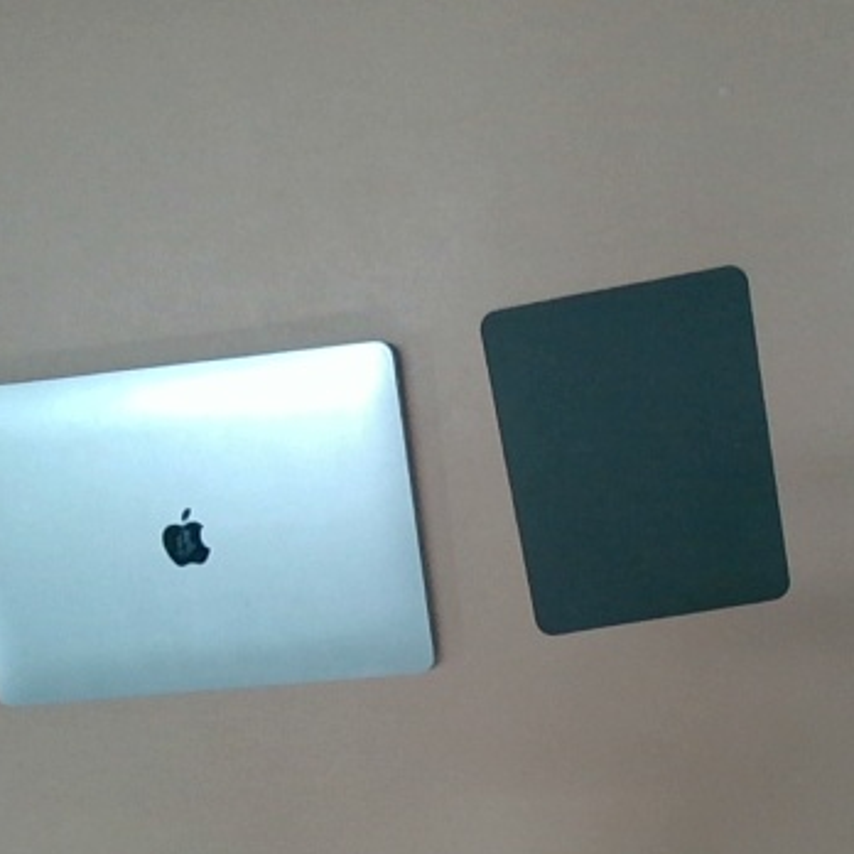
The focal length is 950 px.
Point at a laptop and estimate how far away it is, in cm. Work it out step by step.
Position in the image: (190, 523)
Edge pixels: (162, 366), (200, 688)
Apparent span = sqrt((200 - 162)^2 + (688 - 366)^2) = 324 px
Actual span: about 21.2 cm
Depth = focal length * actual span / apparent span = 950 * 21.2 / 324 = 62.2 cm
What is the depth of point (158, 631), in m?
0.63
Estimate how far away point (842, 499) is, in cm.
59.7
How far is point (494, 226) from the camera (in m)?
0.57
